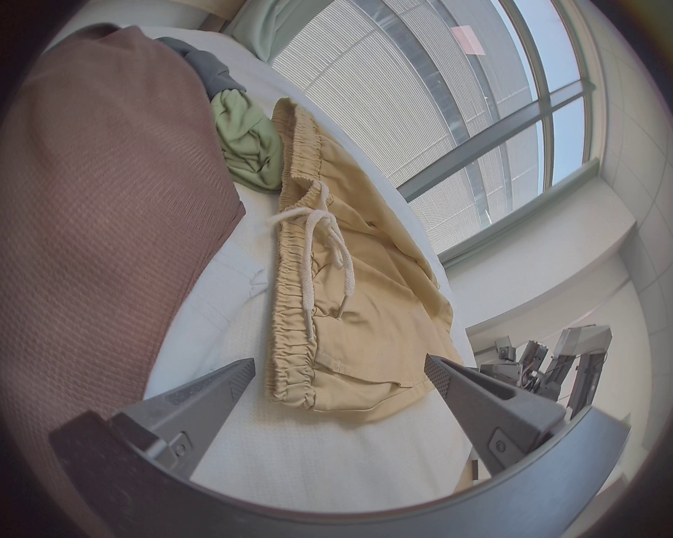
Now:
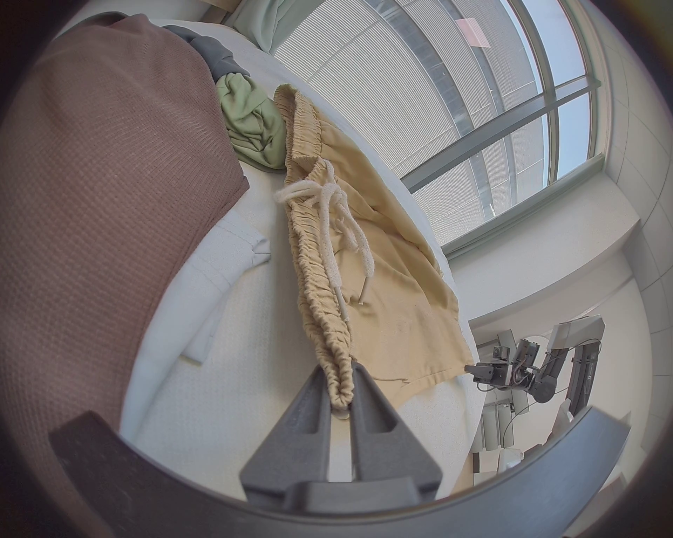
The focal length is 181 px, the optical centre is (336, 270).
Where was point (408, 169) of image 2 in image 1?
[405, 177]
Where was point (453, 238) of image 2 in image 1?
[450, 246]
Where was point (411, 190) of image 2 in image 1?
[408, 199]
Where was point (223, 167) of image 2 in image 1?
[218, 195]
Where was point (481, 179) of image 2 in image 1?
[477, 186]
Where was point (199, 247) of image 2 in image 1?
[197, 286]
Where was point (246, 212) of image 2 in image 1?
[243, 240]
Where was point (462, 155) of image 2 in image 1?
[458, 164]
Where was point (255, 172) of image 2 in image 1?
[252, 195]
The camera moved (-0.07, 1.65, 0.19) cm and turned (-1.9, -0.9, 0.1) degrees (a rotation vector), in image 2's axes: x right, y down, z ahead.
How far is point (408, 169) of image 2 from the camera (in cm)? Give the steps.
Same point in image 1: (405, 177)
Lens distortion: too large to triangulate
Depth ≈ 125.6 cm
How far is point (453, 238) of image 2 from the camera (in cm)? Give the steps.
Same point in image 1: (450, 246)
Lens distortion: too large to triangulate
Depth ≈ 178.2 cm
